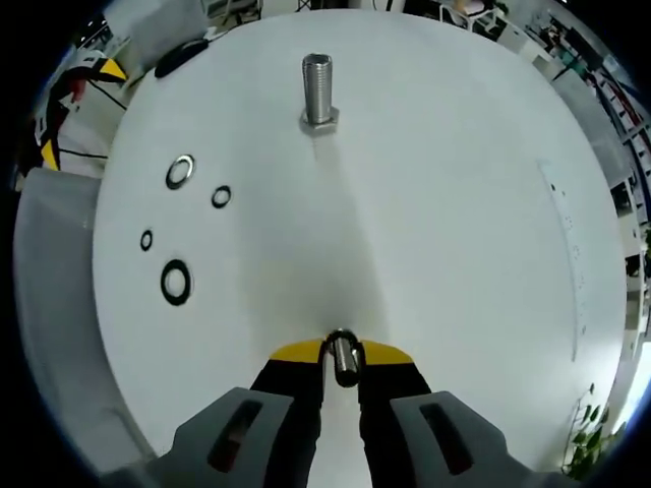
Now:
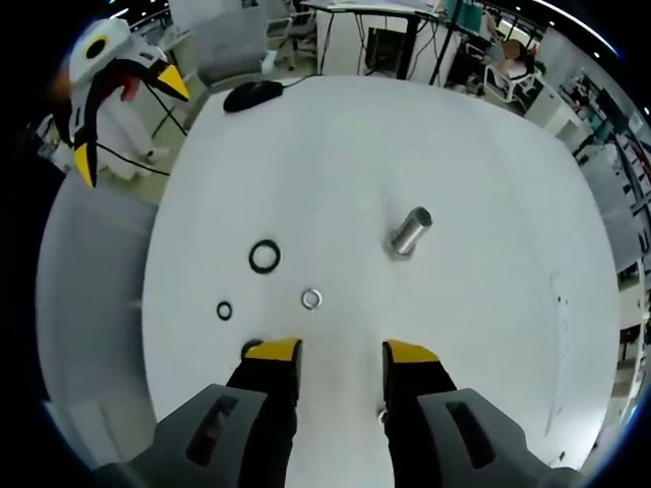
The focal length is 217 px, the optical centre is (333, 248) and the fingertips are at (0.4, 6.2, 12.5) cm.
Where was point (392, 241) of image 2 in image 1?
[307, 115]
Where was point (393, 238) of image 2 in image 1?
[307, 111]
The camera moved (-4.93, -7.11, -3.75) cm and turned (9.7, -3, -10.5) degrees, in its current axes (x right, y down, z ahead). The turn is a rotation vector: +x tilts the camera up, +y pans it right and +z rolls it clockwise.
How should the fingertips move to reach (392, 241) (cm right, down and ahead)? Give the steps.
Match in image 1: (307, 115)
Lens distortion: too large to triangulate
Estimated depth ≈ 19.5 cm
Right of the camera = (x − centre x) × depth / focal length = (392 − 333) × 19.5 / 217 = 5.3 cm
Down from the camera = (y − centre y) × depth / focal length = (241 − 248) × 19.5 / 217 = -0.6 cm
Offset = (right, down, depth) − fingertips = (5.3, -0.6, 19.5) − (0.4, 6.2, 12.5) = (4.9, -6.8, 7.0) cm
Between the fingers? no
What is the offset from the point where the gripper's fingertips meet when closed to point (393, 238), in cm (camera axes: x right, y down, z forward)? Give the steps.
Match in image 1: (307, 111)
Lens distortion: too large to triangulate
Estimated depth ≈ 19.4 cm
Right of the camera ≈ 5.5 cm
Down from the camera ≈ -1.0 cm
Offset = (right, down, depth) − fingertips = (5.5, -1.0, 19.4) − (0.4, 6.2, 12.5) = (5.1, -7.2, 6.9) cm
Between the fingers? no
